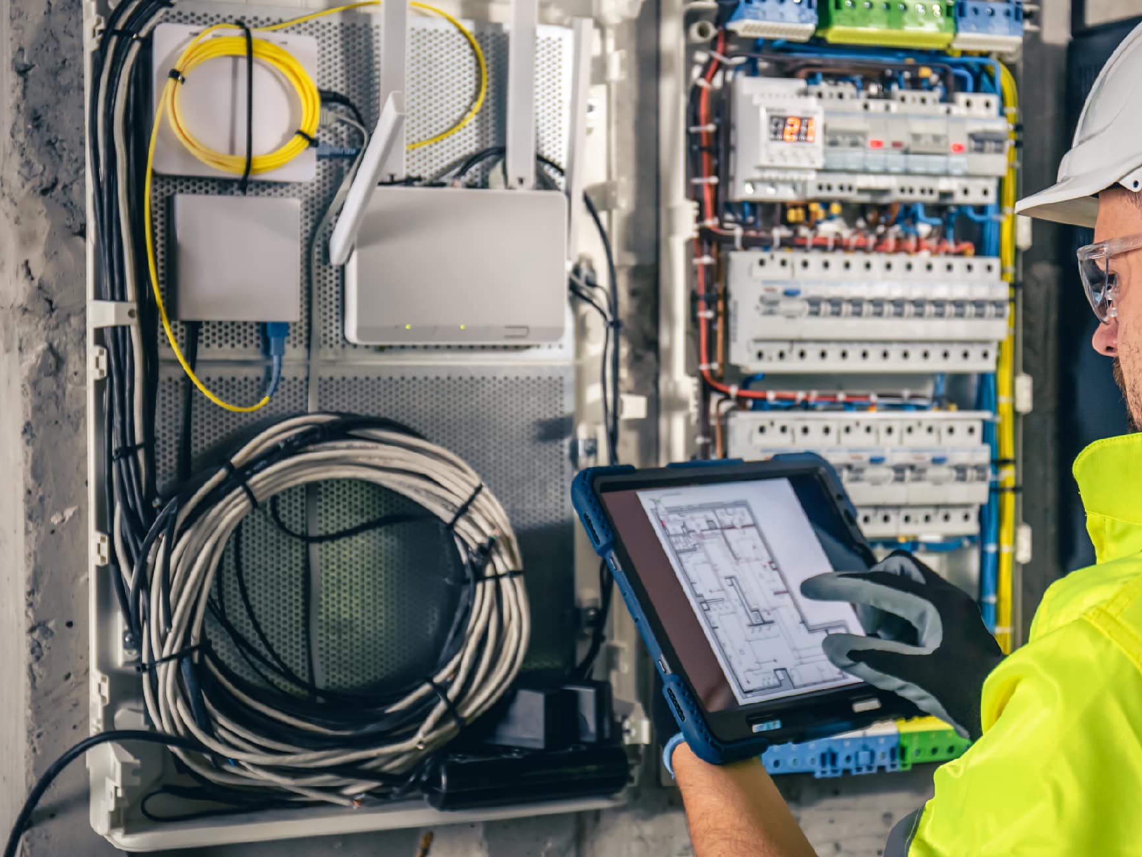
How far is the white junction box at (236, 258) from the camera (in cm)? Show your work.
Edges: (174, 258), (301, 258)
Actual size ≈ 20.7 cm
Apparent size = 301 − 174 = 127 px
Focal length ≈ 1290 px
Distance from the camera = focal length × actual size / apparent size = 1290 × 20.7 / 127 = 210.3 cm
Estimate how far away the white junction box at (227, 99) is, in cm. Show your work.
Edges: (157, 102), (319, 102)
Actual size ≈ 26.1 cm
Apparent size = 319 − 157 = 162 px
Distance from the camera = focal length × actual size / apparent size = 1290 × 26.1 / 162 = 207.8 cm
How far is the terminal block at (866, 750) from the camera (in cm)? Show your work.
Edges: (762, 764), (964, 738)
Actual size ≈ 38.3 cm
Apparent size = √((964 − 762)² + (764 − 738)²) = 204 px
Distance from the camera = focal length × actual size / apparent size = 1290 × 38.3 / 204 = 242.2 cm
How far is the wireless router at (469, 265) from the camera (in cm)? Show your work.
Edges: (344, 266), (566, 266)
Actual size ≈ 37.4 cm
Apparent size = 566 − 344 = 222 px
Distance from the camera = focal length × actual size / apparent size = 1290 × 37.4 / 222 = 217.3 cm
